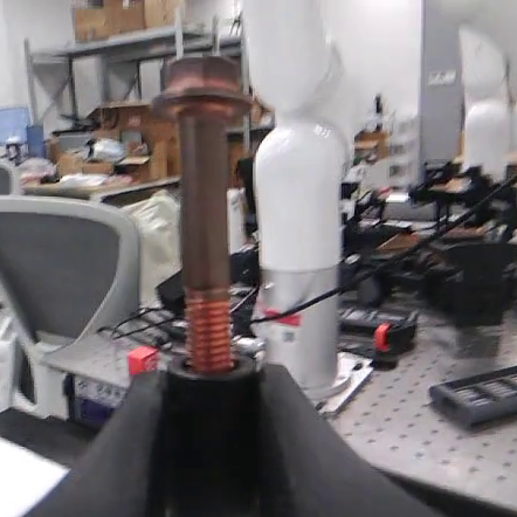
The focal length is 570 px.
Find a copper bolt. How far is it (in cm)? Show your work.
Pixel: (205, 199)
Edge pixels: (202, 56), (202, 371)
Size in pixels = 371 - 56 = 315 px
Physical size ~ 5.6 cm
Depth = focal length * physical size / size in pixels = 570 * 5.6 / 315 = 10.1 cm
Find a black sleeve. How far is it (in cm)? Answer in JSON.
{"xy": [209, 503], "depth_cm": 10.2}
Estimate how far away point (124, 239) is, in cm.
87.3
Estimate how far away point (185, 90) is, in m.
0.098
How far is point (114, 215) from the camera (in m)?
0.875
